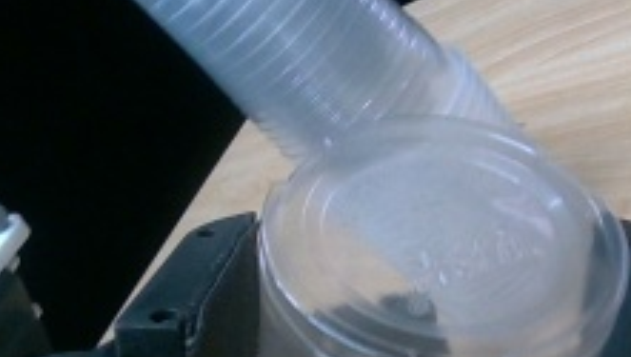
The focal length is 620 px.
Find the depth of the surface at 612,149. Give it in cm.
Somewhere near 25.9 cm.
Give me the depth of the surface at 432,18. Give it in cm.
50.1 cm.
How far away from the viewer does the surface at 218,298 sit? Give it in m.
It's roughly 0.082 m from the lens.
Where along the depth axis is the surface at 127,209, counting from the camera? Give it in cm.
I'd estimate 112.2 cm.
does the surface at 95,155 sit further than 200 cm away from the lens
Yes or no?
no
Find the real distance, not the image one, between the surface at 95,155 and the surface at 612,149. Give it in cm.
Approximately 95.1 cm.
